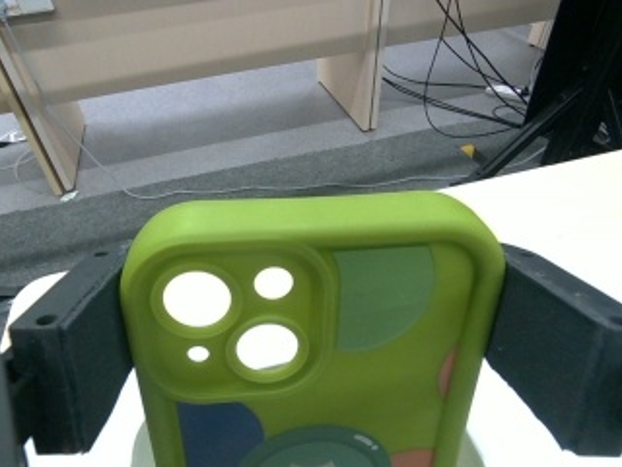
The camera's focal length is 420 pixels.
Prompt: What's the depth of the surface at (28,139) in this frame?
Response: 133.2 cm

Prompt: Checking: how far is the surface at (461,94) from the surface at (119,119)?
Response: 160.5 cm

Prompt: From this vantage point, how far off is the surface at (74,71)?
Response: 128.2 cm

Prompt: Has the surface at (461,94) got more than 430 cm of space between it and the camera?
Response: nope

